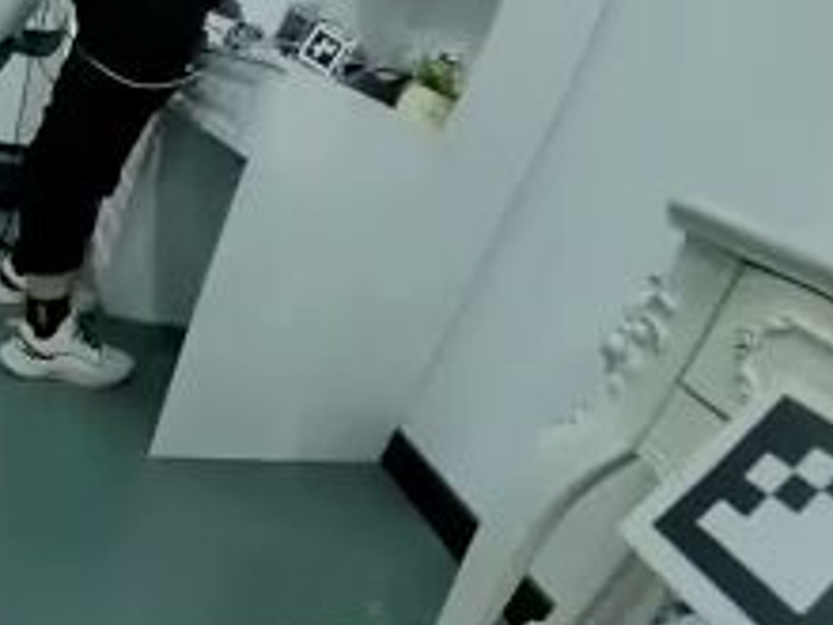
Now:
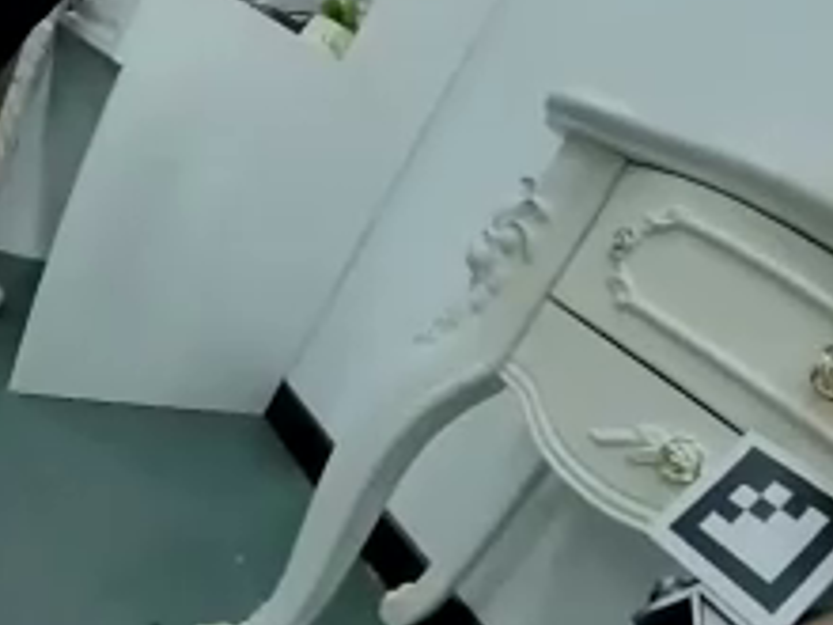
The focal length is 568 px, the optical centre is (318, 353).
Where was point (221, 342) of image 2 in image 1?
[340, 397]
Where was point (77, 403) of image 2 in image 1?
[212, 463]
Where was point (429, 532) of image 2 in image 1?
[559, 581]
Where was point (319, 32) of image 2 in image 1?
[418, 102]
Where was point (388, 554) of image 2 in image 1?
[524, 605]
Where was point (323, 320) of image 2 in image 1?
[435, 369]
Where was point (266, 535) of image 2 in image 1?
[401, 584]
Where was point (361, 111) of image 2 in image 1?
[464, 177]
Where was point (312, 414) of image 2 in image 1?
[430, 463]
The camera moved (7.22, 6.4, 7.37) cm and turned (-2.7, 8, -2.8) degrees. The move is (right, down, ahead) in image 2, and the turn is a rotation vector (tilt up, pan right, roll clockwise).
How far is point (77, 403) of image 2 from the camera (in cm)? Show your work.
In image 1: (212, 463)
Lens distortion: too large to triangulate
Depth by eye ≈ 102.5 cm
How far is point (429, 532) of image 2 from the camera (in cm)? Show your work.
In image 1: (559, 581)
Lens distortion: too large to triangulate
Depth by eye ≈ 97.9 cm
